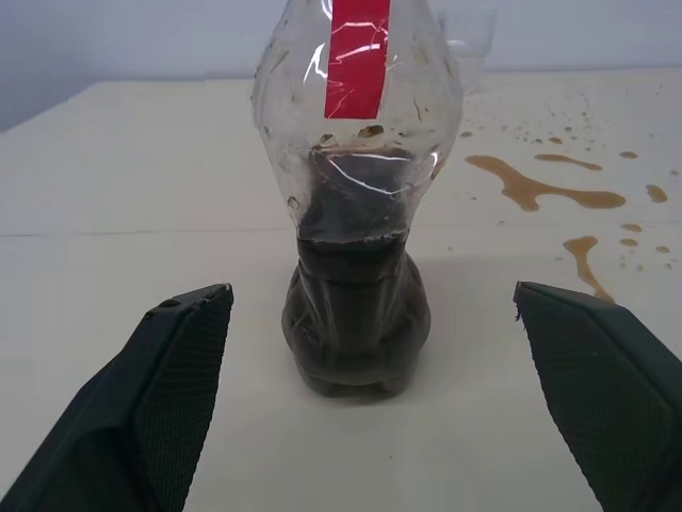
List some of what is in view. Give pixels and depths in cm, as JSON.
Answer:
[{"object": "dark drink", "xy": [352, 309], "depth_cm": 12.3}]

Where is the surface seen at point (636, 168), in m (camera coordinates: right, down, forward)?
(0.214, -0.067, 0.301)

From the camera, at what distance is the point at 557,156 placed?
32.3 centimetres

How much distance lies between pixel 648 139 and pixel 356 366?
0.35m

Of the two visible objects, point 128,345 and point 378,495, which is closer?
point 128,345

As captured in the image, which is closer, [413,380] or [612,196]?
[413,380]

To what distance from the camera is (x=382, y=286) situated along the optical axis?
12.0 cm

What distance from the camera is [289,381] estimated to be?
0.519ft

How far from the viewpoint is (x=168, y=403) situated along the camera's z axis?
67 millimetres

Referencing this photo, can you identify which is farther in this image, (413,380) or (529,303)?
(413,380)

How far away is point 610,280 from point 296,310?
0.16 meters

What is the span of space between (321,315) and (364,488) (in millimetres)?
53

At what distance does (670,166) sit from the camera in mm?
300

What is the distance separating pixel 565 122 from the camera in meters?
0.39

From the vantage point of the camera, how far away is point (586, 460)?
2.93 inches

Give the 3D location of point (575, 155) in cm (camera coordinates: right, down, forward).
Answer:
(18.3, -8.2, 32.4)

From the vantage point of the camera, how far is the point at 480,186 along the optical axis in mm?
286
